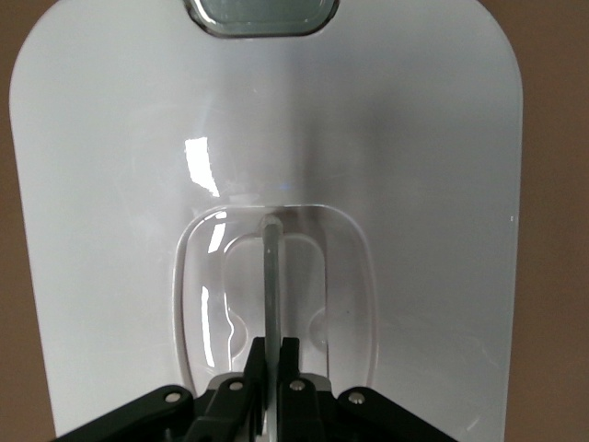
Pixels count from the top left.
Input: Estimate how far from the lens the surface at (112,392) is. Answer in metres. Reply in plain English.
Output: The camera sees the surface at (112,392) at a depth of 0.222 m.
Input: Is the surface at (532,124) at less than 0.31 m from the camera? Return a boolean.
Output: true
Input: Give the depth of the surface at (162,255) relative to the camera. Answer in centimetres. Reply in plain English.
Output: Along the camera's viewing axis, the surface at (162,255) is 20.9 cm out.
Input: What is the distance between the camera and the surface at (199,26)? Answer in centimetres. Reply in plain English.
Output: From where the picture was taken, the surface at (199,26) is about 18.3 cm away.
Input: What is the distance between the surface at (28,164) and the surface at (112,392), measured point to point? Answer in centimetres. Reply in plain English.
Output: The actual distance between the surface at (28,164) and the surface at (112,392) is close to 14.5 cm.
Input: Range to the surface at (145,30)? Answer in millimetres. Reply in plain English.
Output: Seen from the camera, the surface at (145,30) lies at a depth of 185 mm.
